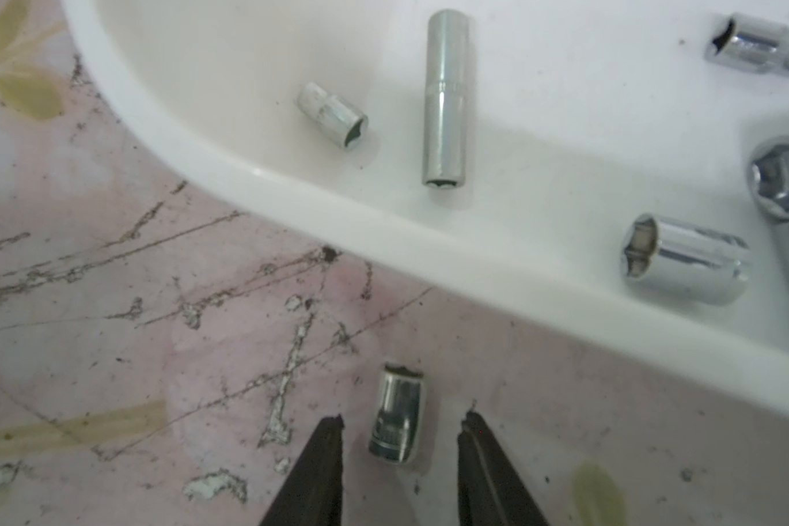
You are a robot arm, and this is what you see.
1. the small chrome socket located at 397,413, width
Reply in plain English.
About 0.012m, judging by the image.
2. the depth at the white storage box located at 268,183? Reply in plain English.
About 0.048m from the camera.
